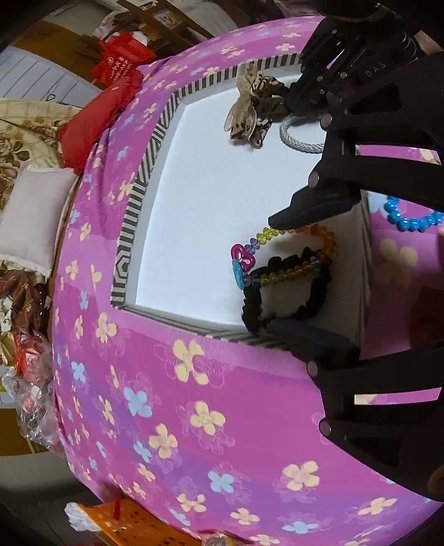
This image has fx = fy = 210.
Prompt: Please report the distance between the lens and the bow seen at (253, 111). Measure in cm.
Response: 15.9 cm.

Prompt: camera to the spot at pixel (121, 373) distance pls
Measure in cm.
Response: 21.9 cm.

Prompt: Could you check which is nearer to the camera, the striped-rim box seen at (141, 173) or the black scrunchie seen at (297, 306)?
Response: The black scrunchie.

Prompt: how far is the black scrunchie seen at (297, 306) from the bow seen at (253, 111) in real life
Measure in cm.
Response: 18.6 cm.

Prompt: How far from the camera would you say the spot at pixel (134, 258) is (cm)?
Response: 22.5 cm.

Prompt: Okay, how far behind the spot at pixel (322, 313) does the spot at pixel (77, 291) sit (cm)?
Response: 19.3 cm.

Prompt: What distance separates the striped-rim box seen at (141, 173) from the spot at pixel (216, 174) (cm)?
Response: 9.5 cm.

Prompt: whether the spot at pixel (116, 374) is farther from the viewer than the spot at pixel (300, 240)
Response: Yes.

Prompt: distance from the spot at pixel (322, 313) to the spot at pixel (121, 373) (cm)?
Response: 23.4 cm.

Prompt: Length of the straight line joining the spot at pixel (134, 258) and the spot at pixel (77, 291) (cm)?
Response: 21.1 cm.

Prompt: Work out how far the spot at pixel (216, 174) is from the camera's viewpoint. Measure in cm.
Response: 20.3 cm.

